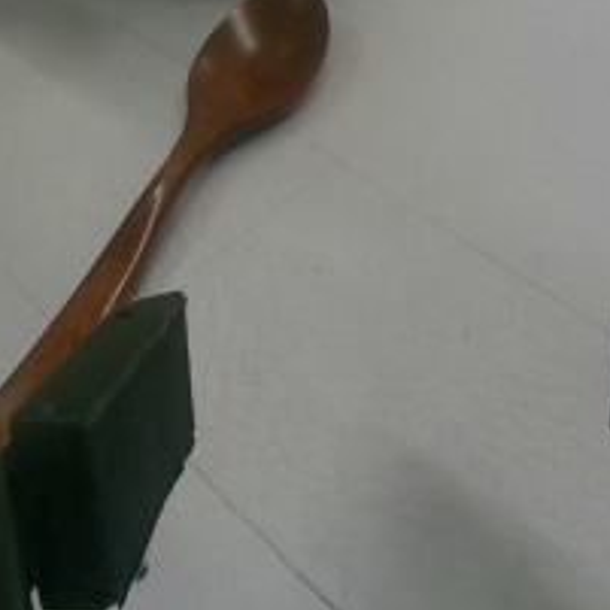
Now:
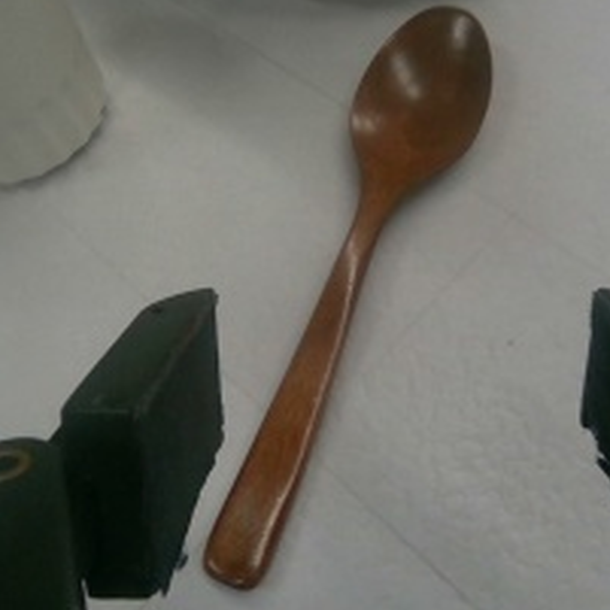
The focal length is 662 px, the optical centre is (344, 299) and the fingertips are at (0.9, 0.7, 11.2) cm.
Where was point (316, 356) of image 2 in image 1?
[112, 271]
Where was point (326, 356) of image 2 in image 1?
[121, 271]
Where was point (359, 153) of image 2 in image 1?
[191, 98]
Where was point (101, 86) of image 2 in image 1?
out of view
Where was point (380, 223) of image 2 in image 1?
[199, 155]
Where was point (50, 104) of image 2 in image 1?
out of view
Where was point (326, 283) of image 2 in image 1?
[134, 204]
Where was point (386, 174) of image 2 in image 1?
[213, 114]
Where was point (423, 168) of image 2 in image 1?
[250, 111]
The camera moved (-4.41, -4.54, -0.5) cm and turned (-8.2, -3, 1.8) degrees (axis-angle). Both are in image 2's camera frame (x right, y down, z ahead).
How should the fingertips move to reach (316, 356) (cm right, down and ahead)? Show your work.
Match in image 1: (112, 271)
Lens distortion: small
Corrected for the turn = (112, 271) rotated by (8.2, 3, -1.8) degrees = (145, 183)
Parallax in y = 183 - 356 = -173 px
Pixels from centre = 183 - 299 = -116 px
Depth = (focal length * move down - pixels from centre * move ahead) / parallax = (662 * (-4.54) - (-116) * (-0.5)) / (-173) = (-3005.48 - 58) / (-173) = -3063.48 / (-173) = 17.7 cm
Right of the camera = (x - centre x) * depth / focal length = (316 - 344) * 17.7 / 662 = -0.7 cm
Down from the camera = (y - centre y) * depth / focal length = (356 - 299) * 17.7 / 662 = 1.5 cm
Offset = (right, down, depth) - fingertips = (-0.7, 1.5, 17.7) - (0.9, 0.7, 11.2) = (-1.6, 0.8, 6.5) cm
If I closed now, would that point be between the fingertips? no
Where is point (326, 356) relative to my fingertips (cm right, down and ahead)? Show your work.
Match in image 1: (121, 271)
Lens distortion: small
Corrected for the turn = (121, 271) rotated by (8.2, 3, -1.8) degrees = (154, 183)
Parallax in y = 183 - 356 = -173 px
Pixels from centre = 183 - 299 = -116 px
Depth = (focal length * move down - pixels from centre * move ahead) / parallax = (662 * (-4.54) - (-116) * (-0.5)) / (-173) = (-3005.48 - 58) / (-173) = -3063.48 / (-173) = 17.7 cm
Right of the camera = (x - centre x) * depth / focal length = (326 - 344) * 17.7 / 662 = -0.5 cm
Down from the camera = (y - centre y) * depth / focal length = (356 - 299) * 17.7 / 662 = 1.5 cm
Offset = (right, down, depth) - fingertips = (-0.5, 1.5, 17.7) - (0.9, 0.7, 11.2) = (-1.4, 0.8, 6.5) cm
If I closed now, would that point be between the fingertips? no
